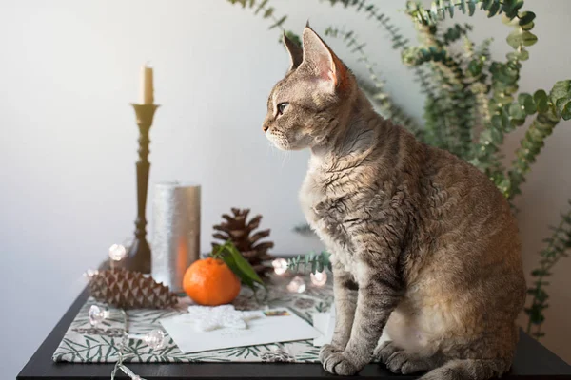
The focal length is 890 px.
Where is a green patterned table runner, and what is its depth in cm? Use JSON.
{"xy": [148, 321], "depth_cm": 101.1}
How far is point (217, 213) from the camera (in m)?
1.333
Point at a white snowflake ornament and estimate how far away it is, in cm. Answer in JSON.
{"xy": [220, 317], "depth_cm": 100.2}
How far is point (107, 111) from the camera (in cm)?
129.4
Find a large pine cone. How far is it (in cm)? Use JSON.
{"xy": [130, 290], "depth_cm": 104.8}
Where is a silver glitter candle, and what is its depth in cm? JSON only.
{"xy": [174, 232], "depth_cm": 111.8}
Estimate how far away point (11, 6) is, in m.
1.257
